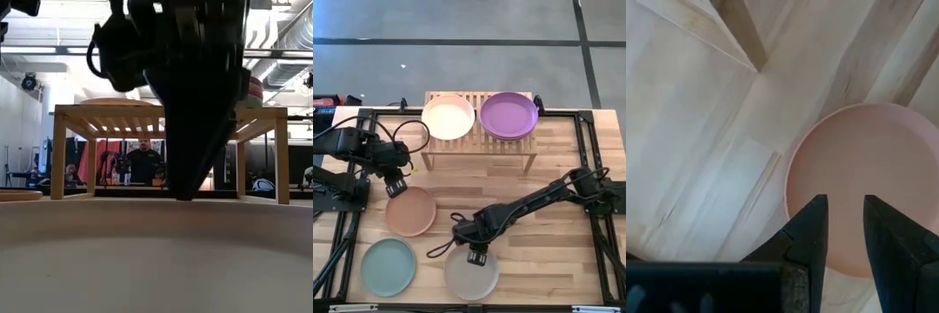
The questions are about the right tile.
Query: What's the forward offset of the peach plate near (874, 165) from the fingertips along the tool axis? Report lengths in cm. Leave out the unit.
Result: 19.4
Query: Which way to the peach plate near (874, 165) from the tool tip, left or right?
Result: right
